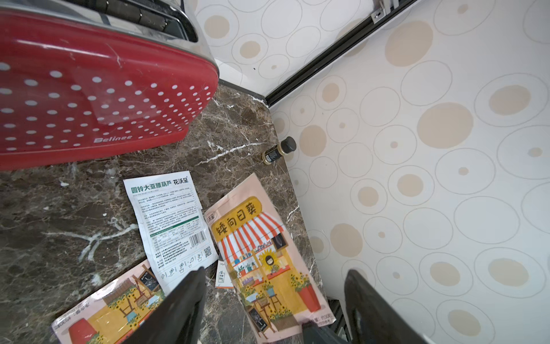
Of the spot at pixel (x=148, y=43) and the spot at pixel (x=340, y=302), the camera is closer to the spot at pixel (x=148, y=43).
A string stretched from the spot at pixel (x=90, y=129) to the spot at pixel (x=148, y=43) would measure 11.8 cm.
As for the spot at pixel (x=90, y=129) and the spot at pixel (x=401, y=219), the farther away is the spot at pixel (x=401, y=219).
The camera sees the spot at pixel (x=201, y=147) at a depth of 42.6 cm.
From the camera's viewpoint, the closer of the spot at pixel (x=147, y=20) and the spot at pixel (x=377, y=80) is the spot at pixel (x=147, y=20).
